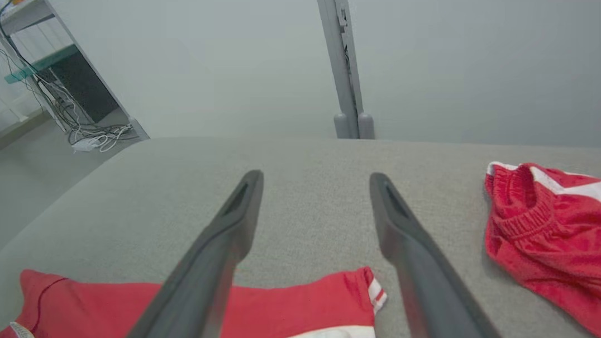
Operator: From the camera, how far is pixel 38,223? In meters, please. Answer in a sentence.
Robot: The camera sees pixel 38,223 at a depth of 0.513 m.
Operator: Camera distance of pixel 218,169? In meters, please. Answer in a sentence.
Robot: In this image, the depth of pixel 218,169 is roughly 0.484 m.
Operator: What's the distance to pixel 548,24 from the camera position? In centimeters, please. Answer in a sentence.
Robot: Pixel 548,24 appears at a camera distance of 44.0 cm.
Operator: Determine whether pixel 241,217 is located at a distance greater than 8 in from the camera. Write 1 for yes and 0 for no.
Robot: 0
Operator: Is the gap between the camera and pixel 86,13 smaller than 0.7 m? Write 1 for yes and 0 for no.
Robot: 0
